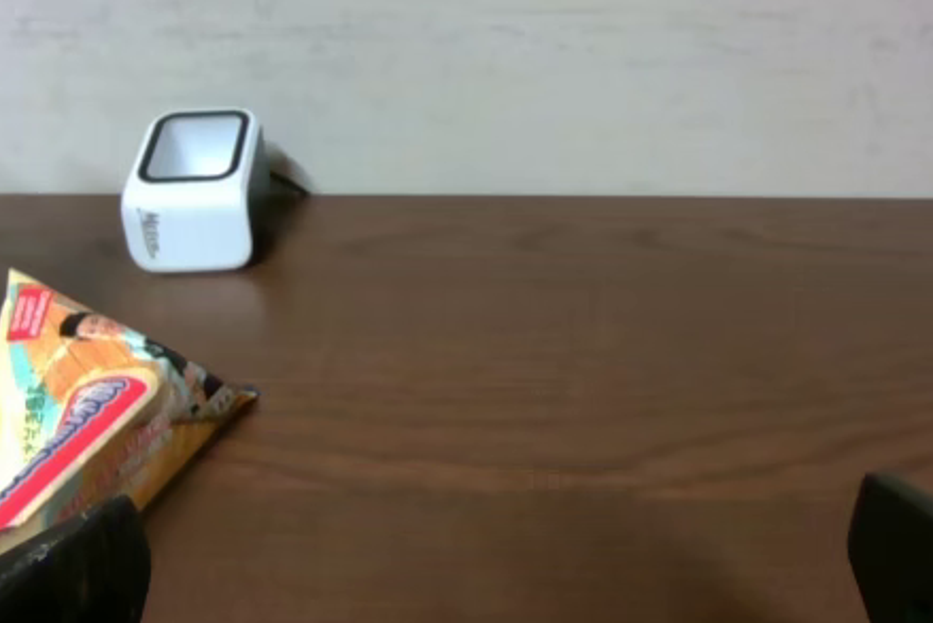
Q1. Determine if the snack packet located at x=96, y=409 is positioned left of the end effector. (yes/no)
A1. Yes.

Q2. How much do the fingers need to go left or right to get in line with the white barcode scanner located at x=200, y=192? No need to be exact.
A2. 8 inches to the left.

Q3. What forward distance along the gripper's axis separates the fingertips from the white barcode scanner located at x=200, y=192? No need to be exact.
A3. Approximately 15 inches.

Q4. what depth is the snack packet located at x=96, y=409 at
No need to be exact.
A4. Approximately 11 inches.

